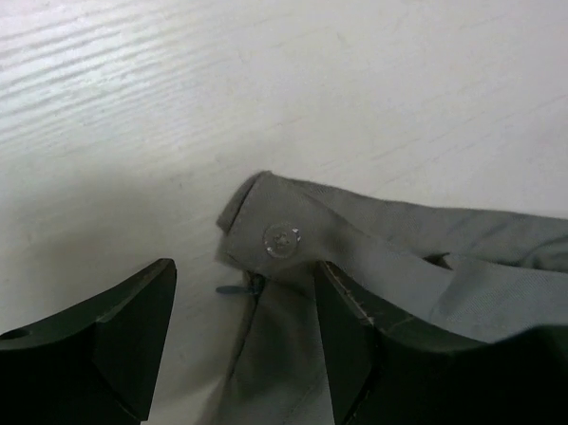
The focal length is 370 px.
Relative to my fingers, the clothing located at [482, 274] is on my right.
The gripper's remaining advance to be level with the clothing located at [482, 274] is 32 mm.
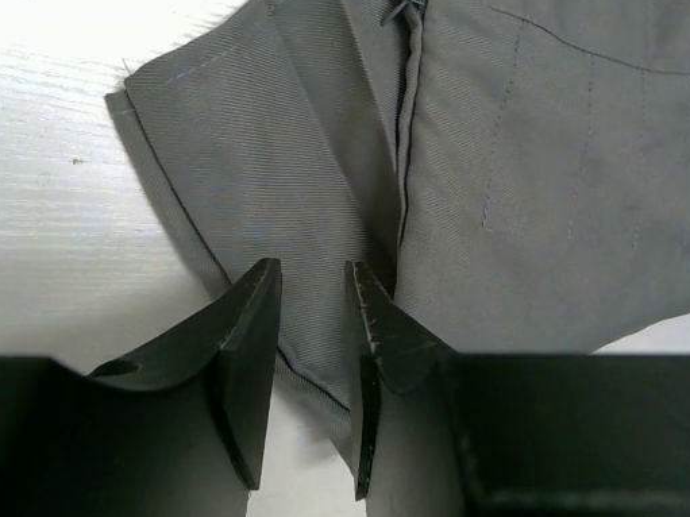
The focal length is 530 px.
Relative to my fingers, the clothing located at [536, 150] is on my right.
The gripper's remaining advance to be level with the clothing located at [536, 150] is 74 mm.
